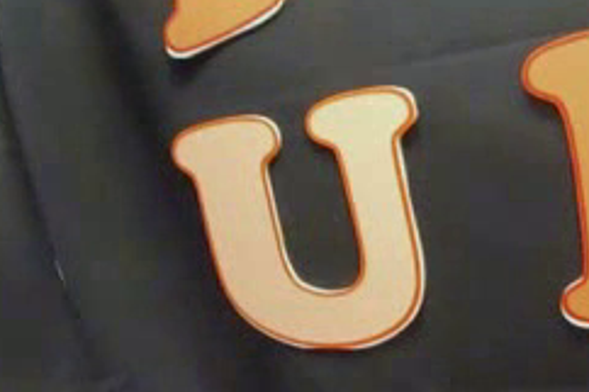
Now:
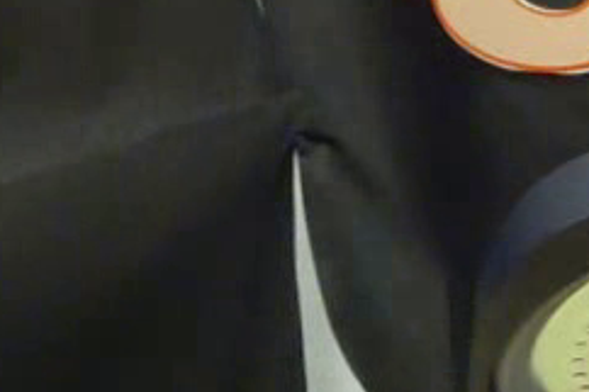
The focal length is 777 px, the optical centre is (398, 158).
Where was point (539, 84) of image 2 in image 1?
[333, 358]
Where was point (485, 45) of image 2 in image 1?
[277, 326]
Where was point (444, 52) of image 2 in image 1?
[244, 333]
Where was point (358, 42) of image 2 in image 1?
[172, 320]
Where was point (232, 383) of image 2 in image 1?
out of view
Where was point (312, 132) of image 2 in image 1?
out of view
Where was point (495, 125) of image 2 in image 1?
out of view
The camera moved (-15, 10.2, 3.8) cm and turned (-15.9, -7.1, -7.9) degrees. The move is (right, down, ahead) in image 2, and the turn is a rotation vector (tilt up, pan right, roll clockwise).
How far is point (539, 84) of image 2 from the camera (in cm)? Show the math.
In image 1: (333, 358)
Lens distortion: too large to triangulate
Estimated depth ≈ 88.8 cm
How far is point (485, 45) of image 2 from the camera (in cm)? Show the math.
In image 1: (277, 326)
Lens distortion: too large to triangulate
Estimated depth ≈ 91.4 cm
